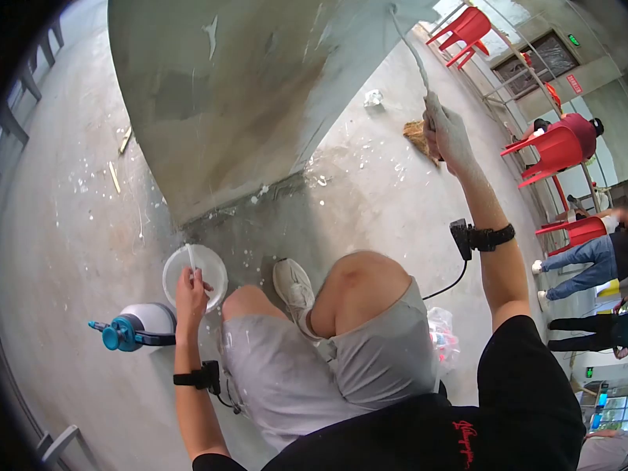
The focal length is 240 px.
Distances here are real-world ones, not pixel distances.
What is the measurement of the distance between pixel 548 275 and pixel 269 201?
3077 millimetres

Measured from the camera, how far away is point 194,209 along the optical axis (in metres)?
0.652

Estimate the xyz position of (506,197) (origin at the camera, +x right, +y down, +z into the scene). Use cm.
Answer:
(172.9, -38.6, 165.8)

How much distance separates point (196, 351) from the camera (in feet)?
1.212

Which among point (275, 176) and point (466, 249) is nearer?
point (466, 249)

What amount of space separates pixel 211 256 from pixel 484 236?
631mm

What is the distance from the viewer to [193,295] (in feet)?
1.362

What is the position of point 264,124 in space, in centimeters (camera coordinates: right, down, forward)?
(-11.1, -23.8, 47.6)

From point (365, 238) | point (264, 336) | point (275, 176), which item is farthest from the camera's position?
point (365, 238)

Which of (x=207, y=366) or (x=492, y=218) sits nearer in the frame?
(x=492, y=218)

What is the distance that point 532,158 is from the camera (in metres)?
2.168

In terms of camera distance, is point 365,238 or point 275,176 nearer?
point 275,176

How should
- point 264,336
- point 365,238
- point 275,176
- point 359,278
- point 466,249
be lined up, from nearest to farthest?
point 359,278 < point 466,249 < point 264,336 < point 275,176 < point 365,238

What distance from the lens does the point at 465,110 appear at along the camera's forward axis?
5.582ft

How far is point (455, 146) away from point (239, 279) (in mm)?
678

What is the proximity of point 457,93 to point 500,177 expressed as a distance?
3.080 ft

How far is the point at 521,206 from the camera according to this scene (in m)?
1.720

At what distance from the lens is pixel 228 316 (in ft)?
1.496

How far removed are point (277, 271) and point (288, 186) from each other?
321 mm

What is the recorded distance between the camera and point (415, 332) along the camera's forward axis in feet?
0.903

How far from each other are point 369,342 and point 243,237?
1.929ft

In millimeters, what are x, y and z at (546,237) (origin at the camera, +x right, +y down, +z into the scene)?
(2702, -25, 1850)

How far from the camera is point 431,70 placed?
1.777 metres
